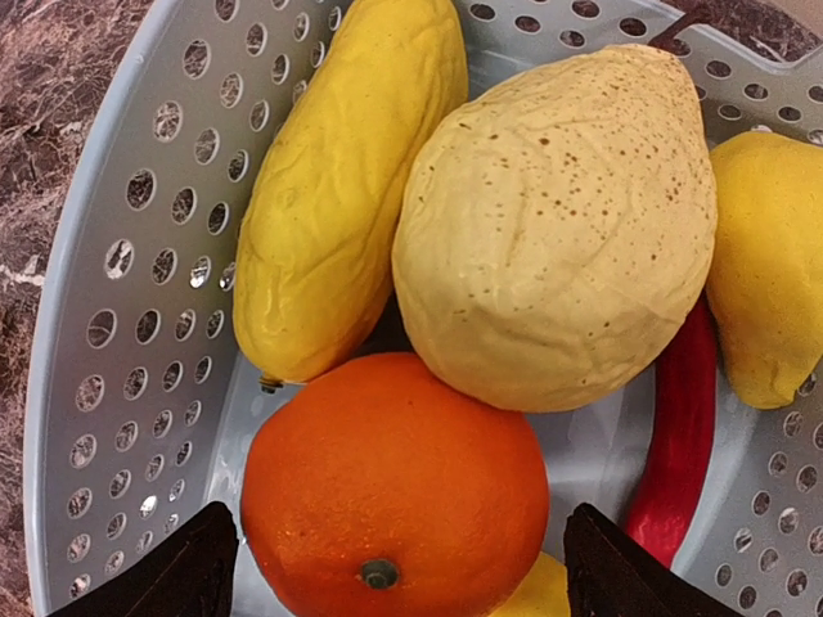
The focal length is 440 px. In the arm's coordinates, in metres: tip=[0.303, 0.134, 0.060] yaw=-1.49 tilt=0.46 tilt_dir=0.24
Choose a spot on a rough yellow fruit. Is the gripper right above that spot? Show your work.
Rough yellow fruit: pixel (556, 237)
Spot straight below the gripper: (401, 532)
Gap right in the picture ≈ 0.027 m
Gap up in the picture ≈ 0.063 m
Picture right, in the arm's axes = (cos(yaw), sin(yaw)) = (cos(-1.49), sin(-1.49)) = (0.081, -0.997)
Picture up, in the arm's axes = (-sin(yaw), cos(yaw)) = (0.997, 0.081)
Move = gap right × picture right + gap up × picture up = 0.027 × (0.081, -0.997) + 0.063 × (0.997, 0.081) = (0.065, -0.022) m
Goal = tip + move = (0.303, 0.134) + (0.065, -0.022) = (0.368, 0.112) m
Distance to move = √(0.065² + (-0.022)²) = 0.069 m
Lined up (within 0.02 m)? 0.069 ≥ 0.02, so no
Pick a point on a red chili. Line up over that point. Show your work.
Red chili: pixel (661, 510)
Spot straight below the gripper: (401, 532)
Gap right in the picture ≈ 0.081 m
Gap up in the picture ≈ -0.013 m (measured in the arm's xy plane; from this camera angle, the point appears above the landing spot)
Picture right, in the arm's axes = (cos(yaw), sin(yaw)) = (cos(-1.49), sin(-1.49)) = (0.081, -0.997)
Picture up, in the arm's axes = (-sin(yaw), cos(yaw)) = (0.997, 0.081)
Move = gap right × picture right + gap up × picture up = 0.081 × (0.081, -0.997) + (-0.013) × (0.997, 0.081) = (-0.006, -0.082) m
Goal = tip + move = (0.303, 0.134) + (-0.006, -0.082) = (0.297, 0.052) m
Distance to move = √((-0.006)² + (-0.082)²) = 0.082 m
Lined up already (within 0.02 m)? 0.082 ≥ 0.02, so no
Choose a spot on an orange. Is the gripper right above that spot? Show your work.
Orange: pixel (395, 500)
Spot straight below the gripper: (401, 532)
Gap right in the picture ≈ 0.001 m
Gap up in the picture ≈ 0.018 m
Picture right, in the arm's axes = (cos(yaw), sin(yaw)) = (cos(-1.49), sin(-1.49)) = (0.081, -0.997)
Picture up, in the arm's axes = (-sin(yaw), cos(yaw)) = (0.997, 0.081)
Move = gap right × picture right + gap up × picture up = 0.001 × (0.081, -0.997) + 0.018 × (0.997, 0.081) = (0.018, 0.000) m
Goal = tip + move = (0.303, 0.134) + (0.018, 0.000) = (0.321, 0.134) m
Distance to move = √(0.018² + 0.000²) = 0.018 m
Lined up (within 0.02 m)? 0.018 < 0.02, so yes
